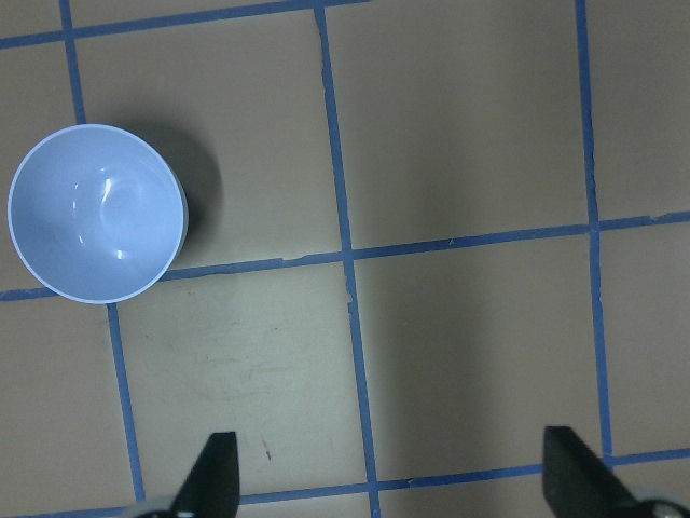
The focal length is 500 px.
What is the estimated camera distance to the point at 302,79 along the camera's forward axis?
0.477 metres

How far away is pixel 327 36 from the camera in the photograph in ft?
1.552

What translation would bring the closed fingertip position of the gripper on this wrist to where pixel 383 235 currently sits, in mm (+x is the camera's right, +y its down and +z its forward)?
(22, -82, 330)

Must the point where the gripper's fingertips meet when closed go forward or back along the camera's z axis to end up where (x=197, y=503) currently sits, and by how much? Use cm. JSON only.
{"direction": "back", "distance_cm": 4.9}

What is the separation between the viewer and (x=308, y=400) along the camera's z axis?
506 millimetres

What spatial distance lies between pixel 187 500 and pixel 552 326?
454mm

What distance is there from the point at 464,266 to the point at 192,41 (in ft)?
1.109

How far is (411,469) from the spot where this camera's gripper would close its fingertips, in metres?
0.389

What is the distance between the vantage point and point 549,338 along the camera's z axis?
49.9cm

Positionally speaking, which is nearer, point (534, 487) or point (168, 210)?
point (168, 210)

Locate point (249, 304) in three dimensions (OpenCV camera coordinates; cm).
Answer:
(-9.8, 4.4, 49.7)

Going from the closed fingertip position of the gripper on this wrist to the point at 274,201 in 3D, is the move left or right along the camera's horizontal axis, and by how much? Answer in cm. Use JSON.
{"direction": "left", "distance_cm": 8.4}

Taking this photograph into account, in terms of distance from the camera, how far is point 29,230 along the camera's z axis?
435mm

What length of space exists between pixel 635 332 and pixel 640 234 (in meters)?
0.098

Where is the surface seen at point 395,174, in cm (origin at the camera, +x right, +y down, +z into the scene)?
(4.6, -8.4, 48.4)

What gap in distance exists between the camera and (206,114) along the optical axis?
48.0 centimetres

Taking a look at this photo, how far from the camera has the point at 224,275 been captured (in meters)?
0.495

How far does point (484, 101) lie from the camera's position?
1.566ft

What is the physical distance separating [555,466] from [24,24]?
1.877ft

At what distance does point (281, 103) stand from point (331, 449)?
1.142 ft

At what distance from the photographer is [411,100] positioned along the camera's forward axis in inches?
18.81

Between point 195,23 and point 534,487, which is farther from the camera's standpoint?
point 534,487

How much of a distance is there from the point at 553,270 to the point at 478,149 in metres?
0.140

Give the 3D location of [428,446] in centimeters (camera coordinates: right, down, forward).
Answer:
(8.2, 18.9, 51.0)
